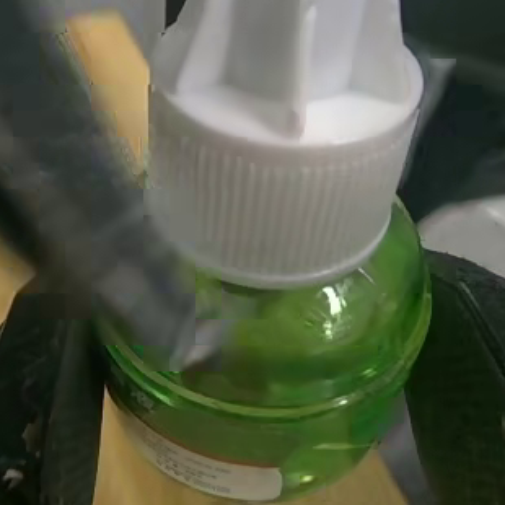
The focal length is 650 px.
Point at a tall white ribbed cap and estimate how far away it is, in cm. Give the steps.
Location: (287, 80)
Opposite edges: (153, 56), (411, 56)
Span in the image = 411 − 153 = 258 px
Real span ≈ 2.3 cm
Depth = focal length × real span ÷ span in the image = 650 × 2.3 ÷ 258 = 5.8 cm
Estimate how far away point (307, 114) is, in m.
0.056
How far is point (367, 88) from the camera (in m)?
0.057
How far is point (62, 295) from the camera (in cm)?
7.3
